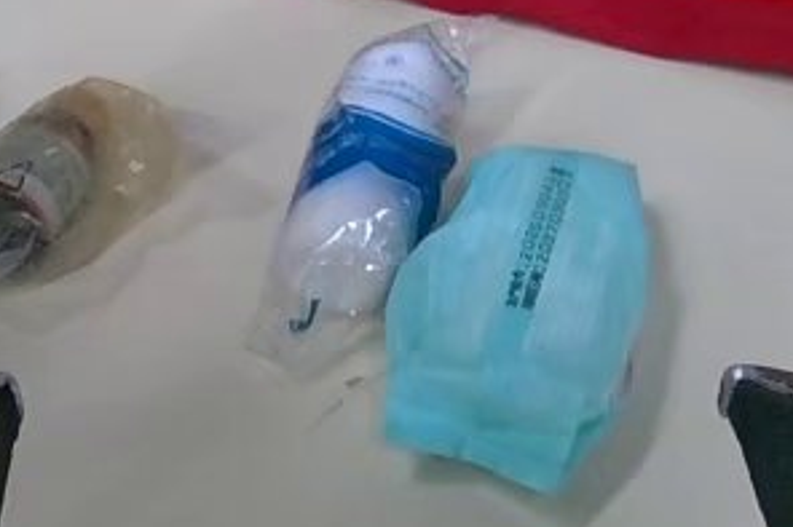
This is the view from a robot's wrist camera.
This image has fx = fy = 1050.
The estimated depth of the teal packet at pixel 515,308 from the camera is 204 millimetres.
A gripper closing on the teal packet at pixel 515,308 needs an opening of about 48 millimetres.
